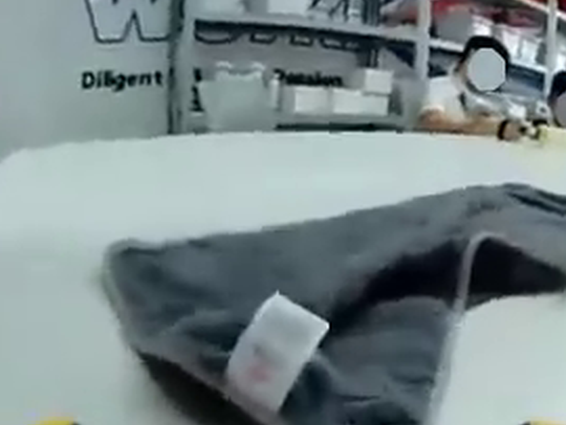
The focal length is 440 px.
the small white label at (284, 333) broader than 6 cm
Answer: No.
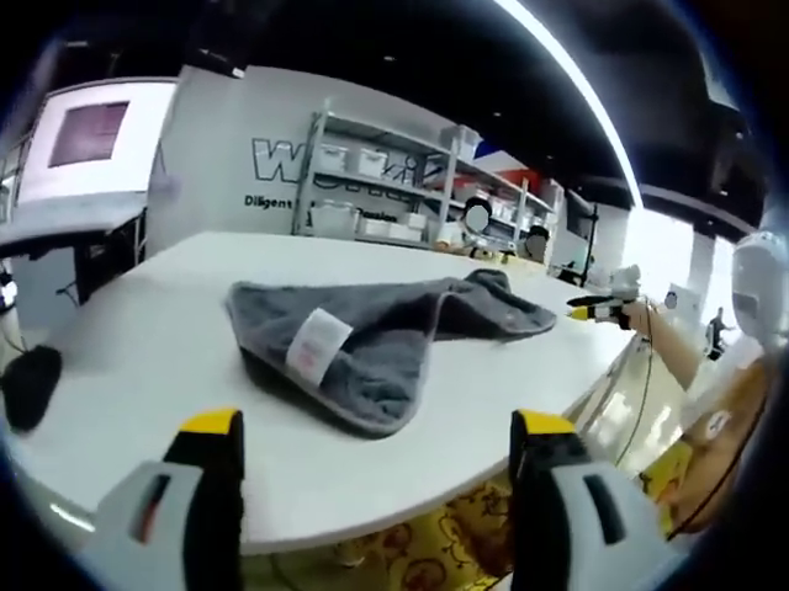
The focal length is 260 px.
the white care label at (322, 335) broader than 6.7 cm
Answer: No.
